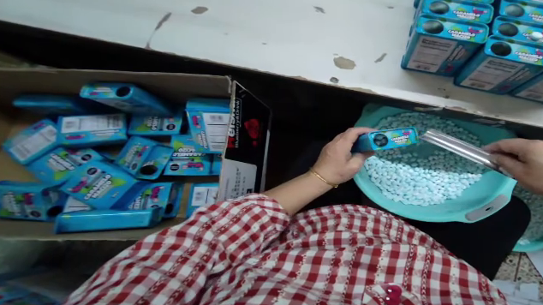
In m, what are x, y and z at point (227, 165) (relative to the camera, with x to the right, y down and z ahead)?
(-0.055, 0.023, 0.418)

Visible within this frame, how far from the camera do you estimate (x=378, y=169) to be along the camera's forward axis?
0.519m

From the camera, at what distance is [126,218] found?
48.1 cm

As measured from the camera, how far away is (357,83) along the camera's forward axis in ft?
1.197

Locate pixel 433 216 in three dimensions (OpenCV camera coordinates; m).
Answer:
(0.264, 0.145, 0.397)

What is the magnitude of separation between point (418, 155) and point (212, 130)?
15.57 inches

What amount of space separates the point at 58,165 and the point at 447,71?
71.7 centimetres

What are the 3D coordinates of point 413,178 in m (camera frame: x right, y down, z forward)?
(0.282, 0.072, 0.497)

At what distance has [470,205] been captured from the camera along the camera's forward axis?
398 millimetres

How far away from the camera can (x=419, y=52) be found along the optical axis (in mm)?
295

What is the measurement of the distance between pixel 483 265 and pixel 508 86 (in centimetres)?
39.4

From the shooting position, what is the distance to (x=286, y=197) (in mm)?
364

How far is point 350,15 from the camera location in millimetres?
386

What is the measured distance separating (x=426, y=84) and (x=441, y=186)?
0.972ft

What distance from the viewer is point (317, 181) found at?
0.367 metres

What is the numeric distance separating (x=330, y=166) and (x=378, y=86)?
164 mm

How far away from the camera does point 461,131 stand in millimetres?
475
